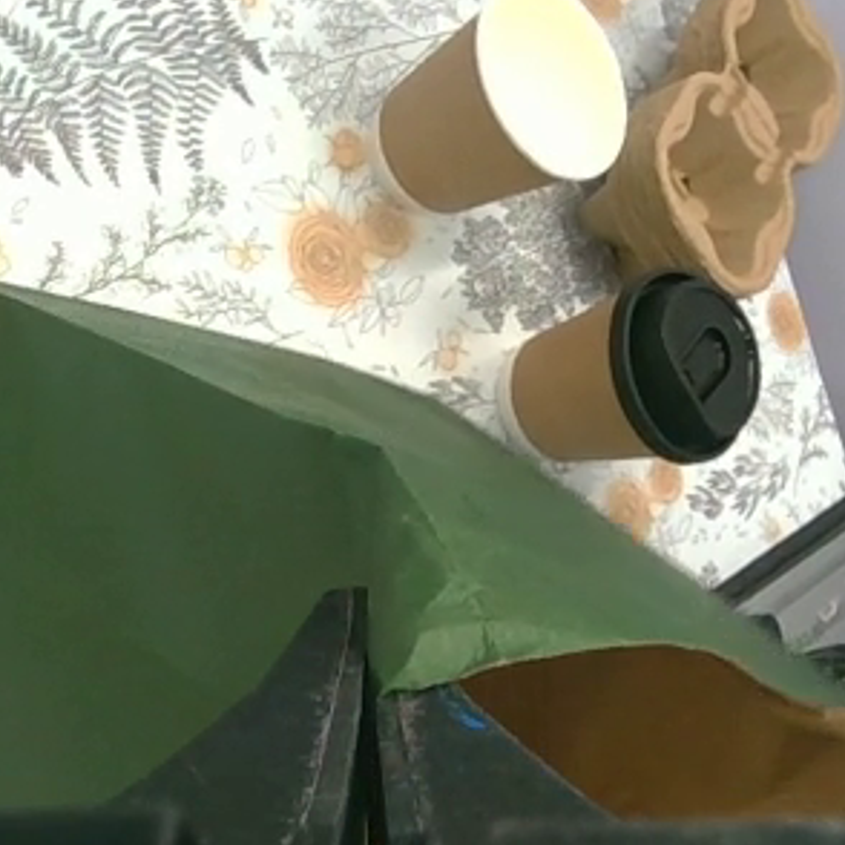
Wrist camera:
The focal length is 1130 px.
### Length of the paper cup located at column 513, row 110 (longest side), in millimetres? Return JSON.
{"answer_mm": 110}

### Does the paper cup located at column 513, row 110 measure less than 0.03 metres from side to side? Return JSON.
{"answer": false}

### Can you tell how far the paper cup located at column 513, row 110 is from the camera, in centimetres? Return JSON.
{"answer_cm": 45.6}

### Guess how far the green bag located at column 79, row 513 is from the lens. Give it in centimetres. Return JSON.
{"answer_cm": 21.1}

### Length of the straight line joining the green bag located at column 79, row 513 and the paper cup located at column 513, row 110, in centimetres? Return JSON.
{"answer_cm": 31.2}

